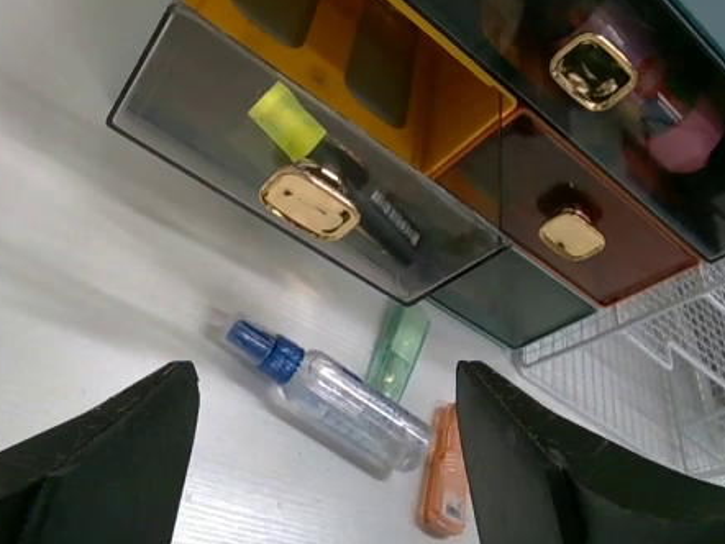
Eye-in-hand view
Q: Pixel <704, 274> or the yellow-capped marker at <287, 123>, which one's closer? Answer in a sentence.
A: The closer one is the yellow-capped marker at <287, 123>.
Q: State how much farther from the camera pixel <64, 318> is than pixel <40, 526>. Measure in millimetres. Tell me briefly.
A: Something like 216 mm.
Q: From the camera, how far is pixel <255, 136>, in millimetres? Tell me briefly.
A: Estimated at 364 mm.
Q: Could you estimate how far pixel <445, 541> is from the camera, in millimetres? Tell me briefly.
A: Estimated at 369 mm.
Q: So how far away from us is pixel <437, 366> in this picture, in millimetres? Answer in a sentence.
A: It's about 435 mm away.
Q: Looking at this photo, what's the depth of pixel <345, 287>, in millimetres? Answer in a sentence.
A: That's 414 mm.
